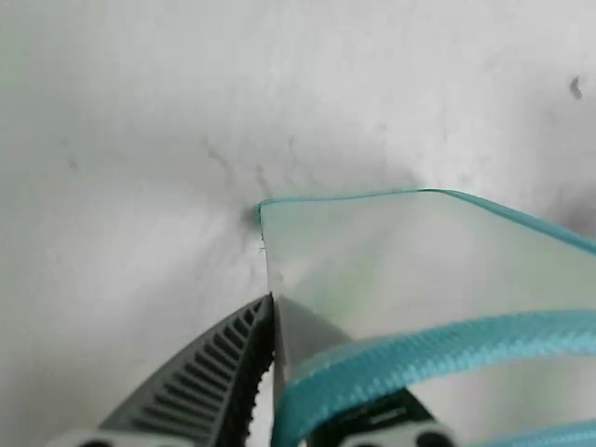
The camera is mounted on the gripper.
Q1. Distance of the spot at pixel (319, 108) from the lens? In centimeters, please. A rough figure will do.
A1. about 28 cm

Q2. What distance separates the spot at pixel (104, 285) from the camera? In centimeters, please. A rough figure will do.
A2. about 27 cm

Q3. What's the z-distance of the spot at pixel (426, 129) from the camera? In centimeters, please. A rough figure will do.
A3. about 28 cm

